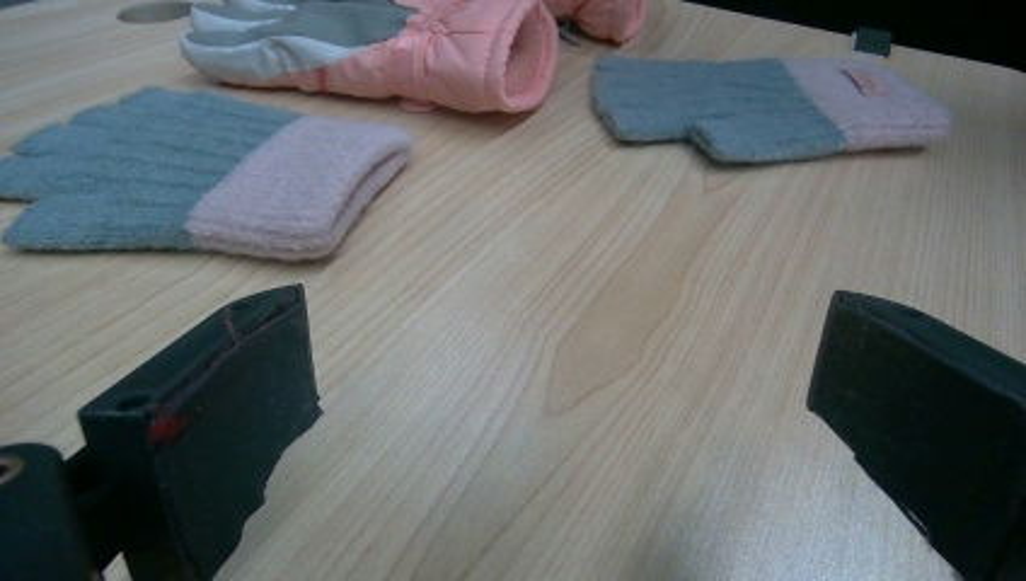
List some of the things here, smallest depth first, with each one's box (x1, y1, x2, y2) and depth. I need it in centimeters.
gray knit glove: [0, 90, 411, 259], 20.6 cm
pink padded glove: [179, 0, 559, 111], 22.6 cm
gray knit glove: [590, 56, 951, 162], 25.1 cm

